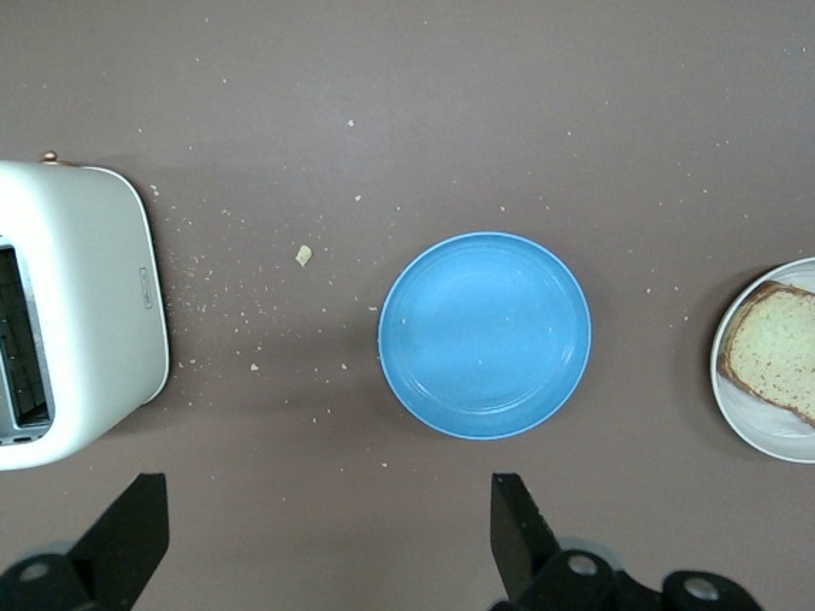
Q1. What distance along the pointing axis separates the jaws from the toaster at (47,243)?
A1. 21.6 centimetres

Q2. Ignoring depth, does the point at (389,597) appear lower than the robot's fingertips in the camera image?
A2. yes

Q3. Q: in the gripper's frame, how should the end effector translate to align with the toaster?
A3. left by 20.9 centimetres; up by 6.7 centimetres

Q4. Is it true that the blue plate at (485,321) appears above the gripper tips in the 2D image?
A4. yes

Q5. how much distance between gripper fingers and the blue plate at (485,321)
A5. 38.7 centimetres

